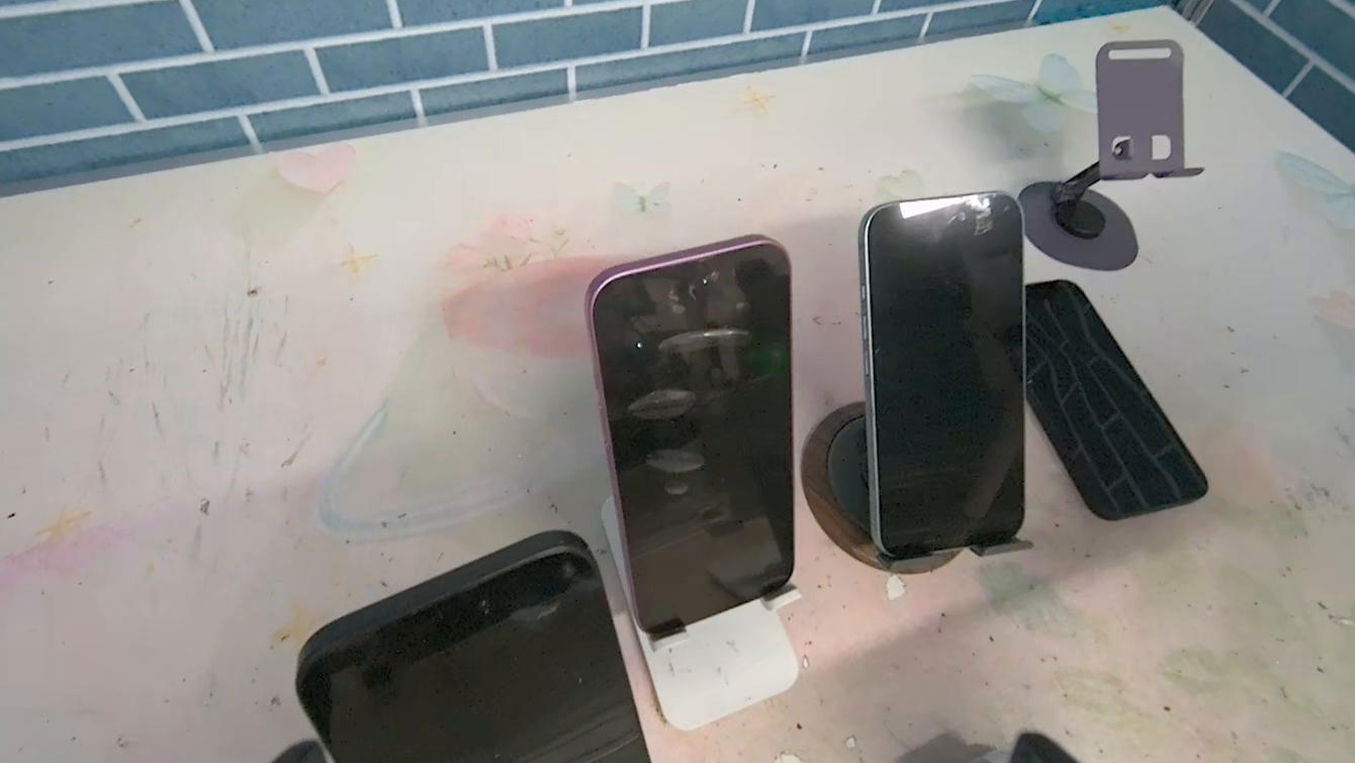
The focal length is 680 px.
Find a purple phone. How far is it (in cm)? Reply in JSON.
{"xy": [684, 314], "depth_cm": 22.3}
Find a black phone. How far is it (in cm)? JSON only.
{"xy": [461, 689], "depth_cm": 16.5}
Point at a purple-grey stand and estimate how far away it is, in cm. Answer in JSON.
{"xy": [1075, 222], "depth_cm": 48.2}
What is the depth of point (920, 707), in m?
0.309
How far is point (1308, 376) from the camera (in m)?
0.426
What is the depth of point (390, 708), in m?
0.159
